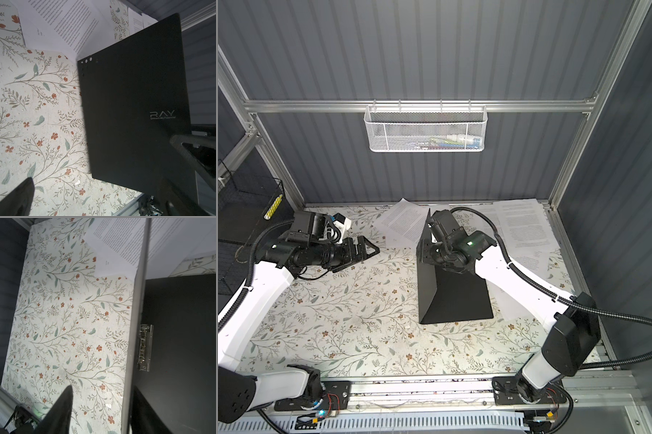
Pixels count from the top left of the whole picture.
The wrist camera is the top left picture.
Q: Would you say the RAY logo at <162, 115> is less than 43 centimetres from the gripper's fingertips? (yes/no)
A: Yes.
